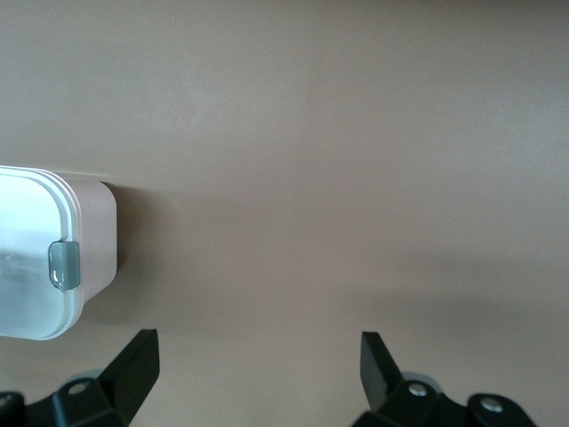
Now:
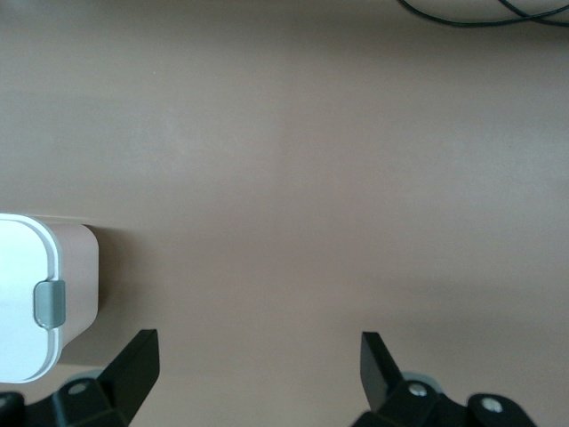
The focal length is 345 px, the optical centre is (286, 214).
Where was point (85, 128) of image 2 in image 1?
[100, 78]
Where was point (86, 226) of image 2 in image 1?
[104, 183]
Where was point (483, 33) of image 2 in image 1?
out of view
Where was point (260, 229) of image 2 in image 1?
[285, 194]
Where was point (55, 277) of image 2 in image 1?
[69, 238]
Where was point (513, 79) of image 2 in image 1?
out of view
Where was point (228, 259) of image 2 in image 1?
[249, 224]
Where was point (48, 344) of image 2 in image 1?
[64, 305]
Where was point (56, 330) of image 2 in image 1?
[71, 292]
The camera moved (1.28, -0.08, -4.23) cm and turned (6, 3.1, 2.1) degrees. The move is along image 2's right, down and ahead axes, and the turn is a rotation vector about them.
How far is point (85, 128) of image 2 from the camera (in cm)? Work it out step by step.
Match in image 1: (100, 78)
Lens distortion: small
Corrected for the turn = (100, 78) rotated by (-6, -3.1, -2.1) degrees = (78, 122)
Parallax in x = 78 - 85 = -7 px, too small to triangulate
Depth by eye ~ 60.2 cm
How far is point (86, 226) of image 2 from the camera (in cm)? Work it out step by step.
Match in image 1: (104, 183)
Lens distortion: small
Corrected for the turn = (104, 183) rotated by (-6, -3.1, -2.1) degrees = (80, 226)
Parallax in x = 80 - 86 = -6 px, too small to triangulate
Depth by eye ~ 61.3 cm
